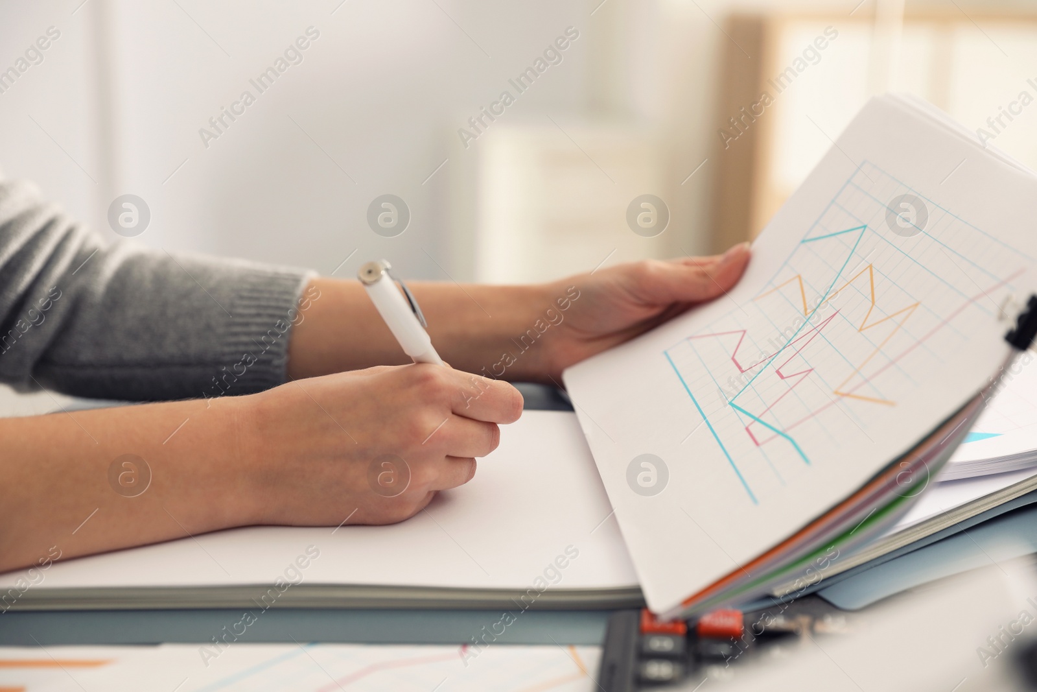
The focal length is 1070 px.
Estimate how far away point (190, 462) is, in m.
0.54
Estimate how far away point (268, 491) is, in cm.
54.0
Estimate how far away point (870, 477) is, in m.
0.43
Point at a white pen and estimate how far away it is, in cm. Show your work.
Pixel: (398, 311)
Edge pixels: (367, 262), (435, 364)
Size in pixels = √((435 − 367)² + (364 − 262)²) = 123 px
Physical size ≈ 6.0 cm
Distance = focal length × physical size ÷ size in pixels = 1070 × 6.0 ÷ 123 = 52.2 cm
